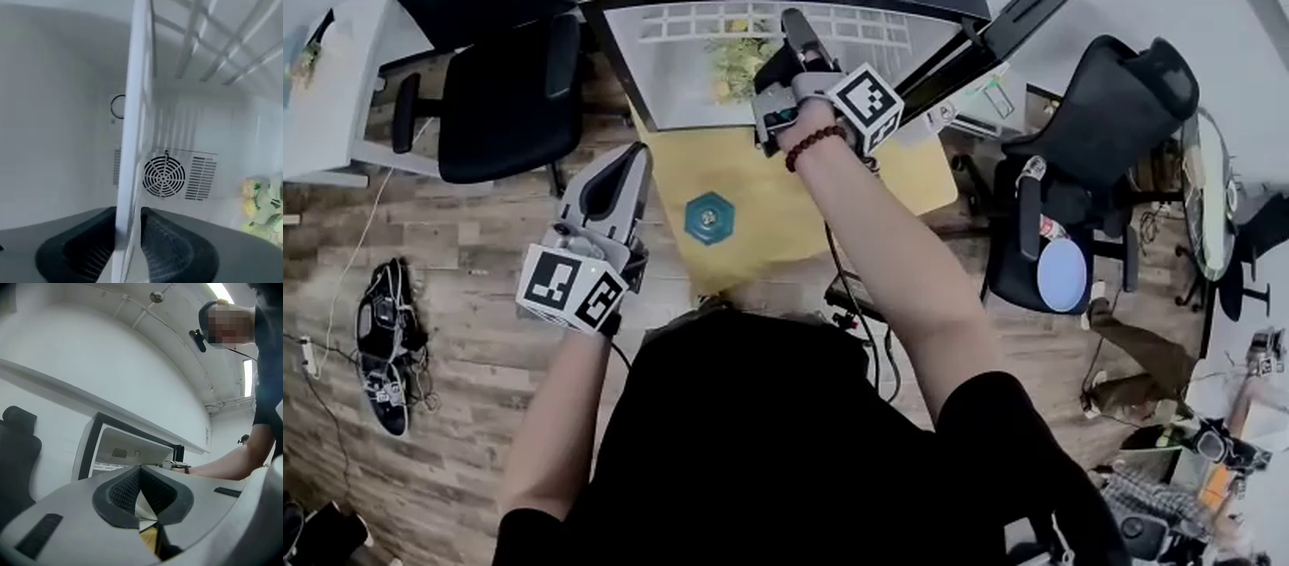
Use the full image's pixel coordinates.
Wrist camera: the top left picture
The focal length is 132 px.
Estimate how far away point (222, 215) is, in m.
0.23
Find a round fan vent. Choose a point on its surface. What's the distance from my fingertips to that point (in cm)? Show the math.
Where the fingertips would meet: pixel (119, 208), depth: about 10.7 cm
Round fan vent: pixel (165, 176), depth: about 24.0 cm
Ahead = object depth - fingertip depth = 24.0 - 10.7 = 13.3 cm
Right of the fingertips: about 7.6 cm
Down from the fingertips: about 0.4 cm
Straight-line distance = sqrt(ahead^2 + right^2 + down^2) = sqrt(13.3^2 + 7.6^2 + 0.4^2) = 15.3 cm
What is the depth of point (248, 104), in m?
0.19
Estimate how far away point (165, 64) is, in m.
0.16
